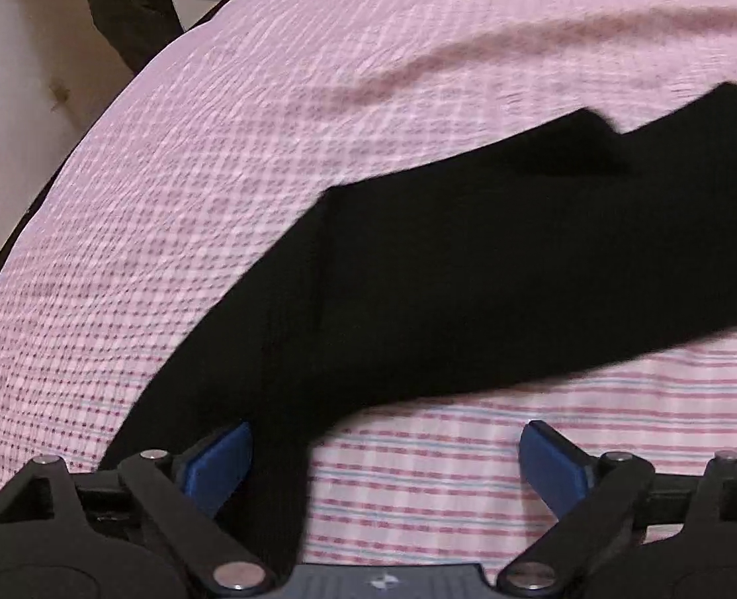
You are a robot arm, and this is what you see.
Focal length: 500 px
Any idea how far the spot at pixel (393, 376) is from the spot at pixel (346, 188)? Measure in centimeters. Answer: 11.0 centimeters
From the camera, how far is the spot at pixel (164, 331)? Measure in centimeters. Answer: 23.1 centimeters
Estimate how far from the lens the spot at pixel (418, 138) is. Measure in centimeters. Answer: 26.6 centimeters
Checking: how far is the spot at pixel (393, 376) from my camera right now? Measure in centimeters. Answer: 18.4 centimeters
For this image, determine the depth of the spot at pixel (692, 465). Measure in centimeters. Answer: 14.0 centimeters
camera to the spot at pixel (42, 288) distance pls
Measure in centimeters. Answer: 28.3 centimeters
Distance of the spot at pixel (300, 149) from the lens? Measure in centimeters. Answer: 28.2 centimeters
